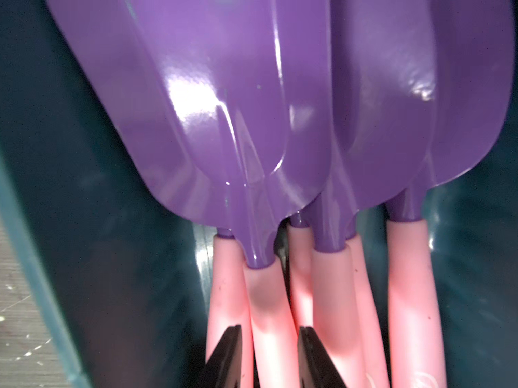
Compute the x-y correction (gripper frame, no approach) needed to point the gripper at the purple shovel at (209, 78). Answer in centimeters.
2.0 cm left, 8.9 cm up.
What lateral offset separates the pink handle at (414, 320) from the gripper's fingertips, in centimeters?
6.3 cm right.
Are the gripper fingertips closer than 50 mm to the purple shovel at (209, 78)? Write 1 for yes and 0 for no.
0
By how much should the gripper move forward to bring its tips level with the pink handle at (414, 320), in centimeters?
1.0 cm.
